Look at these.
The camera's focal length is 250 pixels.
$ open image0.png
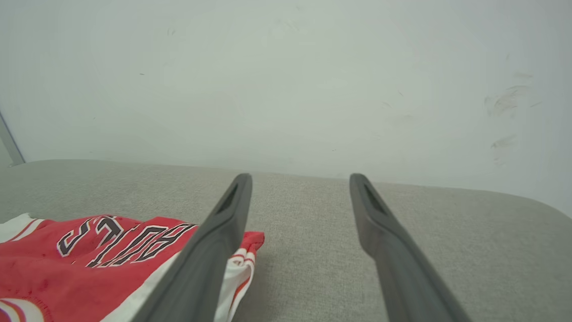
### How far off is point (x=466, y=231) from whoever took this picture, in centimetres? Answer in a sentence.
Point (x=466, y=231) sits about 28.8 cm away.

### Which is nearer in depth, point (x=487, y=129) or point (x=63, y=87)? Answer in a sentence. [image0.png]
Point (x=487, y=129) sits closer.

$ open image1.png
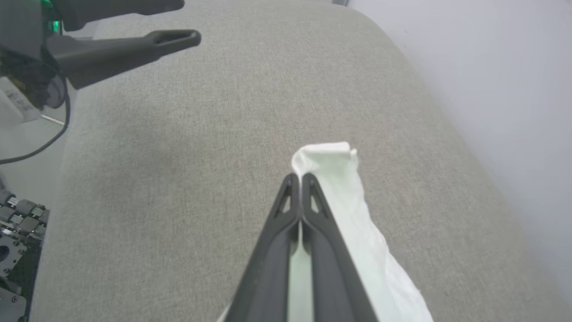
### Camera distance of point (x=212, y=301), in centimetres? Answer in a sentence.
That's 18.9 cm.

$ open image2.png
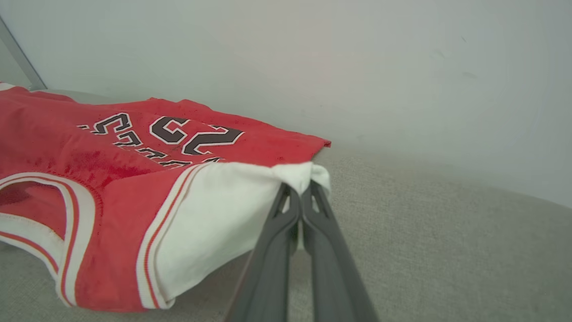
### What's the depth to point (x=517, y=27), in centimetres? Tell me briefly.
About 31.9 cm from the camera.

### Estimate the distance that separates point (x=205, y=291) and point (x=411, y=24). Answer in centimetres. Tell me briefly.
~43.7 cm

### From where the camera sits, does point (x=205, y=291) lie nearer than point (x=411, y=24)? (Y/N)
Y

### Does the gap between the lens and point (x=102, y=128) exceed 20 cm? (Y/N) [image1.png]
Y

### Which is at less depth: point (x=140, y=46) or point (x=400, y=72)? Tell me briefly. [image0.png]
Closer: point (x=400, y=72)

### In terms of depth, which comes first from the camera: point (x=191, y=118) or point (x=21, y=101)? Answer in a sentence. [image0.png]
The closer one is point (x=191, y=118).

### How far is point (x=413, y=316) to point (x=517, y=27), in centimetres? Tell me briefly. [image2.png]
Approximately 40.5 cm.

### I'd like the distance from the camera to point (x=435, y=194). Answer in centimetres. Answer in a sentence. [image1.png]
The depth is 27.2 cm.

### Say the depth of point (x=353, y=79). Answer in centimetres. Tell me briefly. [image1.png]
Looks like 36.4 cm.

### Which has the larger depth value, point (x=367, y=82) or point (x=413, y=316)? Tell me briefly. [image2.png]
Probably point (x=367, y=82).

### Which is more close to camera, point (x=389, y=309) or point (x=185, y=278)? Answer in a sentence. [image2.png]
The closer one is point (x=185, y=278).

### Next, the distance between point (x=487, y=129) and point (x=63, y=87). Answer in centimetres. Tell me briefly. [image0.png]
About 110.4 cm apart.

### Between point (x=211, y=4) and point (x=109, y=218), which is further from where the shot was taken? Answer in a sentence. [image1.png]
Point (x=211, y=4) is deeper.

